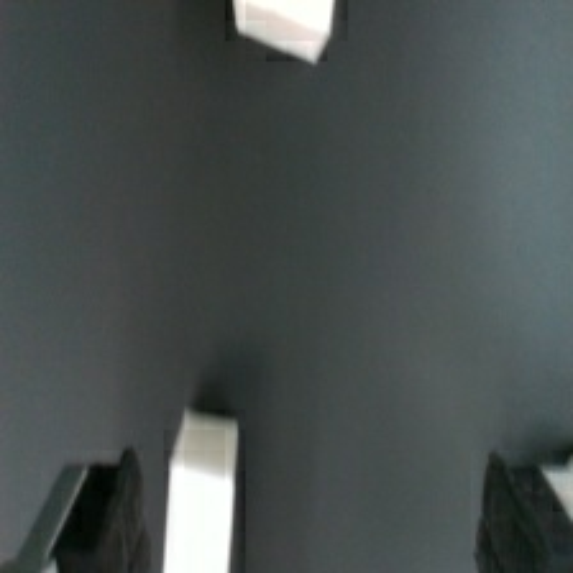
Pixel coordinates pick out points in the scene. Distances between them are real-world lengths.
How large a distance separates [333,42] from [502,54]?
0.222 ft

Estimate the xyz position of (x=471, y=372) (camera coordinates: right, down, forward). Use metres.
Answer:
(0.075, 0.021, 0.167)

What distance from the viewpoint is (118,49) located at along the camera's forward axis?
0.149 m

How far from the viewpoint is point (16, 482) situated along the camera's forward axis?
6.13 inches

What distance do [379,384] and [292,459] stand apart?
0.039m

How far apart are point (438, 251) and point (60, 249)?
0.146 meters

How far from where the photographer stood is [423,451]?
16.6 cm

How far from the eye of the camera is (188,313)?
0.157 metres

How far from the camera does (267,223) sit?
0.157 metres

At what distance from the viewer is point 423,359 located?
0.540 feet

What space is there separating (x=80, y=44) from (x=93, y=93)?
0.011 metres

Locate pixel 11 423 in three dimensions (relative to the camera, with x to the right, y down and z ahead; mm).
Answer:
(-106, 30, 154)

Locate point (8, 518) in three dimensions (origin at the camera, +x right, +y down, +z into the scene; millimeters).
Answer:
(-109, 52, 156)

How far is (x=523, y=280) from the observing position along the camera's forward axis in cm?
16.7

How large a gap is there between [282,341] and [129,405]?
61 millimetres

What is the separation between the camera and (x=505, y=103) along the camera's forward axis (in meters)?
0.162

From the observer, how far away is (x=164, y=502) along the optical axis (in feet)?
0.526
